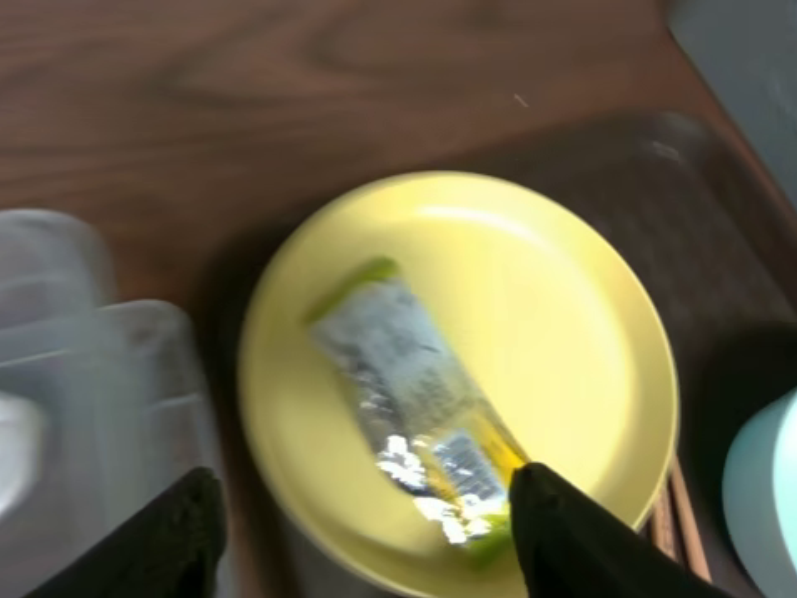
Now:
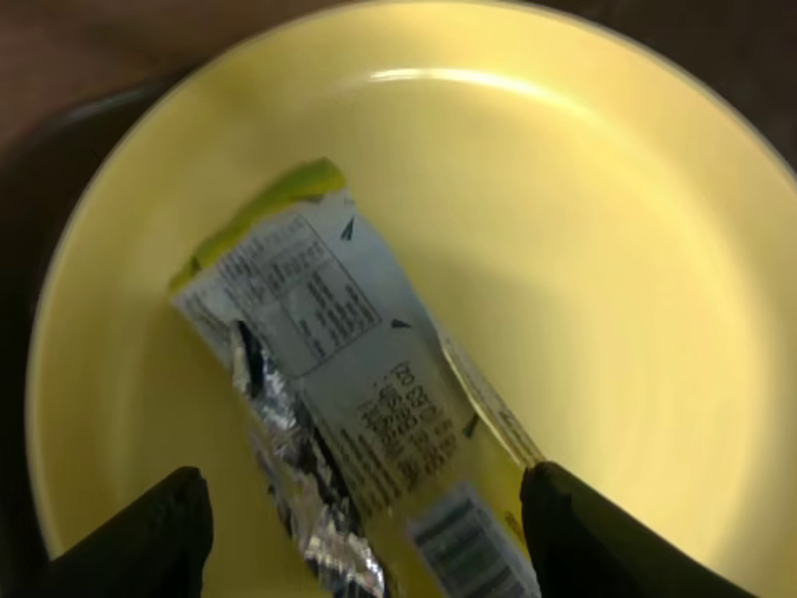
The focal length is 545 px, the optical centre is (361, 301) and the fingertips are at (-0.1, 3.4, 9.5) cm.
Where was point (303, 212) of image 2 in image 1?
[375, 287]
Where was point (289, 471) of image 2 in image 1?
[375, 418]
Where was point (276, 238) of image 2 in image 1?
[363, 300]
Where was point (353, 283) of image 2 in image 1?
[405, 326]
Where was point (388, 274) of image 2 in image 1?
[421, 321]
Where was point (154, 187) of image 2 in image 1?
[299, 269]
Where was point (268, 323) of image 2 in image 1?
[362, 344]
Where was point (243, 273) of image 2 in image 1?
[348, 319]
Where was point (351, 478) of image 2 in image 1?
[405, 422]
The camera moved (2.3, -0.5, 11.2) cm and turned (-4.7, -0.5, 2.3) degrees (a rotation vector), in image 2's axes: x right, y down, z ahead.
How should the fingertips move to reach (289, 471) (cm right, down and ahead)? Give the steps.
In image 1: (375, 418)
Lens distortion: small
Without the rotation = (375, 418) rotated by (4.7, 0.5, -2.3) degrees = (383, 371)
Shift in y = 371 - 471 = -100 px
Pixels from centre = 371 - 301 = 70 px
Depth = (focal length * move down - pixels from centre * move ahead) / shift = (545 * (-0.5) - 70 * 11.2) / (-100) = (-272.5 - 784) / (-100) = -1056.5 / (-100) = 10.6 cm
Right of the camera = (x - centre x) * depth / focal length = (289 - 361) * 10.6 / 545 = -1.4 cm
Down from the camera = (y - centre y) * depth / focal length = (471 - 301) * 10.6 / 545 = 3.3 cm
Offset = (right, down, depth) - fingertips = (-1.4, 3.3, 10.6) - (-0.1, 3.4, 9.5) = (-1.3, -0.1, 1.1) cm
Between the fingers? maybe
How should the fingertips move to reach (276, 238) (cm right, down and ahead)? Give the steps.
In image 1: (363, 300)
Lens distortion: small
Without the rotation = (363, 300) rotated by (4.7, 0.5, -2.3) degrees = (367, 255)
Shift in x = 367 - 276 = 91 px
Pixels from centre = 367 - 361 = 6 px
Depth = (focal length * move right - pixels from centre * move ahead) / shift = (545 * 2.3 - 6 * 11.2) / 91 = (1253.5 - 67.2) / 91 = 1186.3 / 91 = 13.0 cm
Right of the camera = (x - centre x) * depth / focal length = (276 - 361) * 13.0 / 545 = -2.0 cm
Down from the camera = (y - centre y) * depth / focal length = (238 - 301) * 13.0 / 545 = -1.5 cm
Offset = (right, down, depth) - fingertips = (-2.0, -1.5, 13.0) - (-0.1, 3.4, 9.5) = (-1.9, -4.9, 3.5) cm
Between the fingers? no
